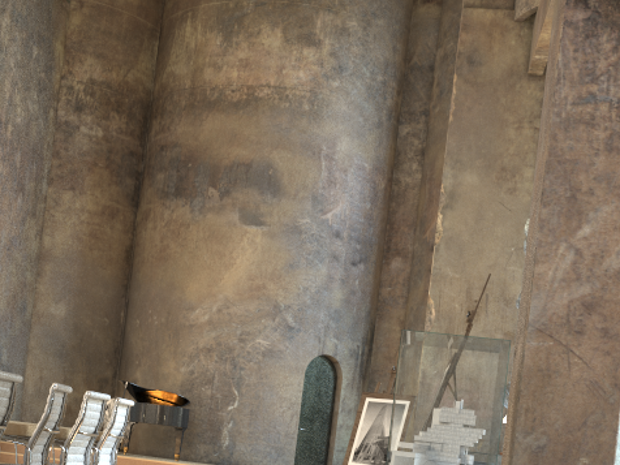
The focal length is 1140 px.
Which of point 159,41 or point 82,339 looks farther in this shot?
point 159,41

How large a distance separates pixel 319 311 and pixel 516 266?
24.8 ft

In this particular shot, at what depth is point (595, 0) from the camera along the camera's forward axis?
7674 millimetres

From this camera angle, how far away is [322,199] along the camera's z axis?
21757 mm

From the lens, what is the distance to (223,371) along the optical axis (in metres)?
20.9

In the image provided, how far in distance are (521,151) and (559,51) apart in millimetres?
7071

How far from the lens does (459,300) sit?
1434 centimetres

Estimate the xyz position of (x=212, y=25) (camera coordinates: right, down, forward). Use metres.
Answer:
(-1.86, -3.86, 22.44)

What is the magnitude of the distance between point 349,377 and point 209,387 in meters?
2.79

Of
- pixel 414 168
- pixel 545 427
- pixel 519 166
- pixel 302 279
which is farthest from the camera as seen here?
pixel 414 168

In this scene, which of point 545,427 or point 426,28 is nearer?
point 545,427

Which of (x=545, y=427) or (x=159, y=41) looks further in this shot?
(x=159, y=41)

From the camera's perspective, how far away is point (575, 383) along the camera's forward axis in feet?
23.7

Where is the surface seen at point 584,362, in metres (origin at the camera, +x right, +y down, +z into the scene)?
(1.69, 0.81, 7.24)

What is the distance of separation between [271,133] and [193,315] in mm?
3650

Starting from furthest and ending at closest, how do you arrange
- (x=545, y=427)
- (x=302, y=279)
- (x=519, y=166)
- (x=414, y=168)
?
(x=414, y=168) > (x=302, y=279) > (x=519, y=166) > (x=545, y=427)

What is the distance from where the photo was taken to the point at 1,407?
5.66 metres

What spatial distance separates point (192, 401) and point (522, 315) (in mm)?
13936

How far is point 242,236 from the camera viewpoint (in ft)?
70.1

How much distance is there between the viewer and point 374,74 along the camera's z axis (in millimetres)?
22703

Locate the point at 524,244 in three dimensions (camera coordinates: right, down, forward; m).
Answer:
(2.59, 0.17, 14.41)

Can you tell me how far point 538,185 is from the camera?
7778 mm

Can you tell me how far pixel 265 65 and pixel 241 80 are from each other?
0.50 metres
